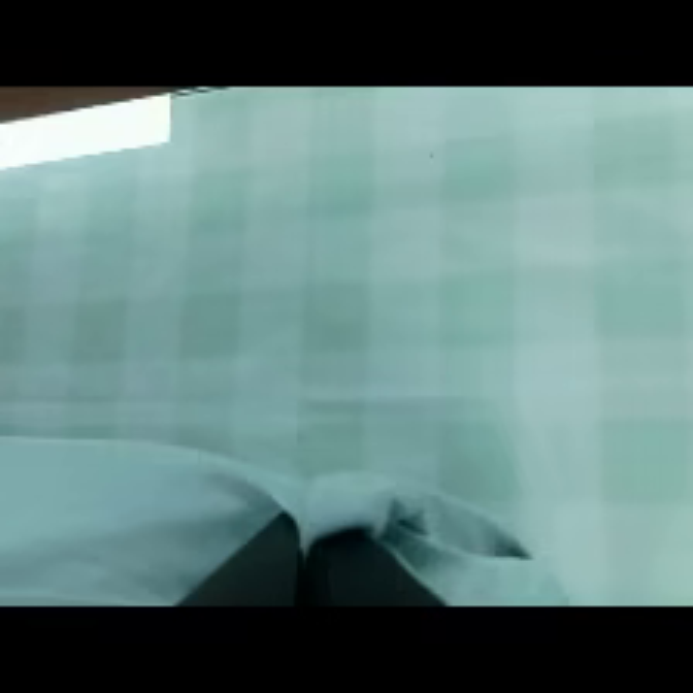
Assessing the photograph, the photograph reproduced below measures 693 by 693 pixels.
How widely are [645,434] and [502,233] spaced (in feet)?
0.416

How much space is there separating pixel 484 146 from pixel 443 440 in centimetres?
16.6

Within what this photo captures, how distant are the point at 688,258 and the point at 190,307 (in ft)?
0.898

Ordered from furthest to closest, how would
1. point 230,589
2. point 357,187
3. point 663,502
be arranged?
point 357,187 → point 663,502 → point 230,589

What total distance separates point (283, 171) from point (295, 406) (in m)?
0.148

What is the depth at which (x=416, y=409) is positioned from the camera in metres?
0.381

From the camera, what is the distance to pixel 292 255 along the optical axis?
42.2cm

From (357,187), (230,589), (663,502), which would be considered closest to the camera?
(230,589)

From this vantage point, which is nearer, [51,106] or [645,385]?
[645,385]

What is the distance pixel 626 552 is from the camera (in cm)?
33.0

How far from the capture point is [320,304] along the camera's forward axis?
16.14 inches

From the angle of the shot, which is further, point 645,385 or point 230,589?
point 645,385

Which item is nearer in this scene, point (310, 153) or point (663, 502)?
point (663, 502)

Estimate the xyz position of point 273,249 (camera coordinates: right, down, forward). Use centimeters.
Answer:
(-1.6, -8.3, 42.7)

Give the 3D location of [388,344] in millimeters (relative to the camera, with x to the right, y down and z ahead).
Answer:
(48, -23, 392)

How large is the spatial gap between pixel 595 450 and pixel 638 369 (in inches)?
1.77

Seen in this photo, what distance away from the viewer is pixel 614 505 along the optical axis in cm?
33.6

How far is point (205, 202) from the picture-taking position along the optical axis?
450mm

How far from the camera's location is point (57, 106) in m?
0.503

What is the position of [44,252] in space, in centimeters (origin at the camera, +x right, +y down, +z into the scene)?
(-17.5, -9.1, 48.4)

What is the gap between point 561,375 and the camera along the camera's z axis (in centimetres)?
35.8

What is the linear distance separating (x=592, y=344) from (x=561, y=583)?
0.118 metres

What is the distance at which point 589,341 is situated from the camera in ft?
1.170
